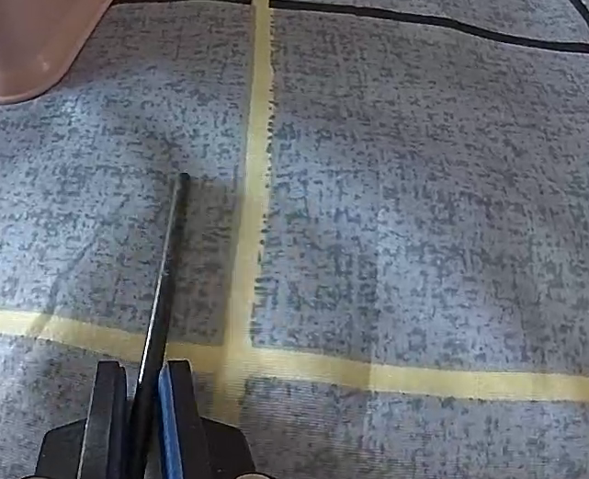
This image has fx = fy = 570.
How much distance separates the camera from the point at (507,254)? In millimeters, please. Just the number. 152
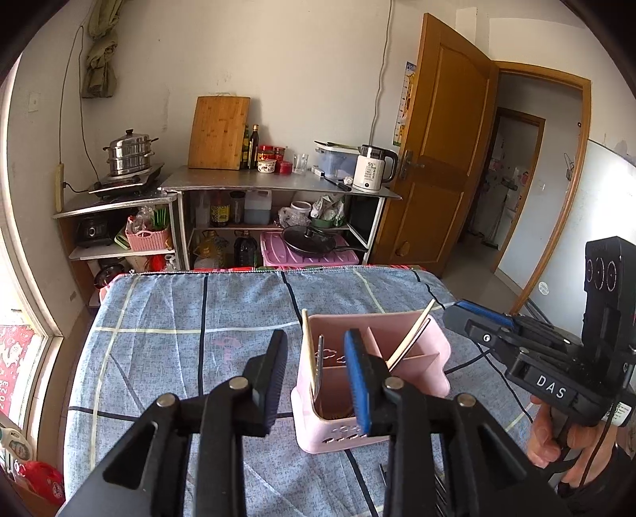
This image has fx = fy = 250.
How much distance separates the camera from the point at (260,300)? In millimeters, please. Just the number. 427
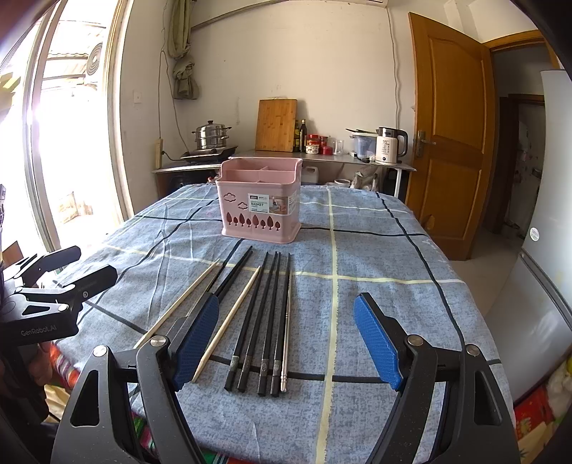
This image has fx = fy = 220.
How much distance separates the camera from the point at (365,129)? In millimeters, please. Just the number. 1484
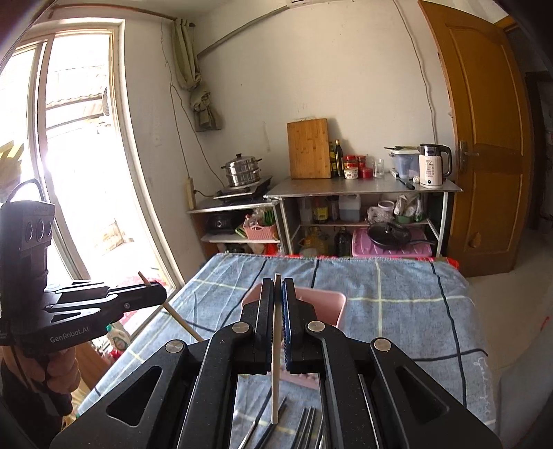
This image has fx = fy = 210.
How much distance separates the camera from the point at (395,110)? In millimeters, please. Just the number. 1126
